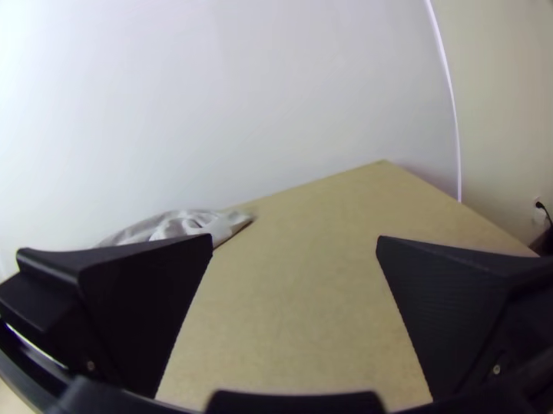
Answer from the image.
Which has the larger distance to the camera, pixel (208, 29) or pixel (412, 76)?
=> pixel (412, 76)
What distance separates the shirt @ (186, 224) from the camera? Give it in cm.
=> 49.2
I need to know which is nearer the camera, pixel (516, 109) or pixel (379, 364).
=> pixel (379, 364)
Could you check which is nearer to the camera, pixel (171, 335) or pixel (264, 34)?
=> pixel (171, 335)
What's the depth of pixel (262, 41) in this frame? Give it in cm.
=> 47.3
